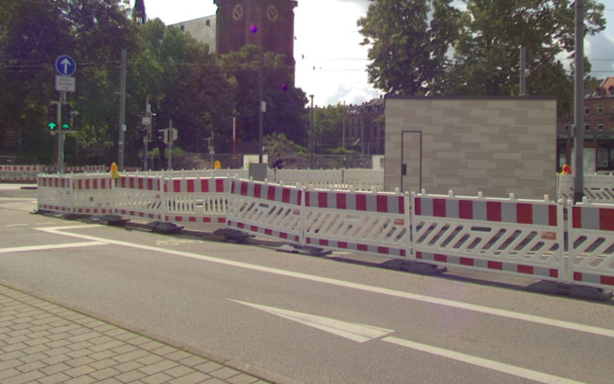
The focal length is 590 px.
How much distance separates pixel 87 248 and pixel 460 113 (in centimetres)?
794

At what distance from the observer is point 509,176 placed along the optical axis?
12.7 metres

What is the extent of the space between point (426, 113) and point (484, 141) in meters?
1.36

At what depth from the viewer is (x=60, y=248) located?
33.6 feet

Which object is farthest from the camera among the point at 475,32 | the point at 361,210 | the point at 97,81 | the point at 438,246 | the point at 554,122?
the point at 97,81

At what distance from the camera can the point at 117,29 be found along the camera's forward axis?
51.8 meters

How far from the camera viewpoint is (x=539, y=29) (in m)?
50.2

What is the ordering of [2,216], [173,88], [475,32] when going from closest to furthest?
1. [2,216]
2. [475,32]
3. [173,88]

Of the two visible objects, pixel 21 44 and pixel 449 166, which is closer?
pixel 449 166

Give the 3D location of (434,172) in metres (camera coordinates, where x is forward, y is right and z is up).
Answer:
(12.93, 2.78, 0.43)

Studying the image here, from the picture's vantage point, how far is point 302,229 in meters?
14.8

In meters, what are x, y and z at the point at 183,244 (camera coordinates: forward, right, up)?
(11.13, -2.27, -0.93)

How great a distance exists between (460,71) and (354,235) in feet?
141

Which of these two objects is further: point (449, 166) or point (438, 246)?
point (449, 166)

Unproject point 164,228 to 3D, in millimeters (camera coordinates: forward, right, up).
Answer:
(12429, -2933, -724)

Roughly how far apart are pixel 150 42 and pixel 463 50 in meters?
32.4

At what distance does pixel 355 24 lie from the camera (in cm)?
5722

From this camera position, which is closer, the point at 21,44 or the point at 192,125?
the point at 21,44

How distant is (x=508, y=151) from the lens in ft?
41.7

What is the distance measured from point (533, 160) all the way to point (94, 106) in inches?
1891

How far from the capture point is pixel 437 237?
12.9 metres

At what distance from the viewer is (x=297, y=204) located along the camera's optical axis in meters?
10.1

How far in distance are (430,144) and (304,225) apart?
4004mm
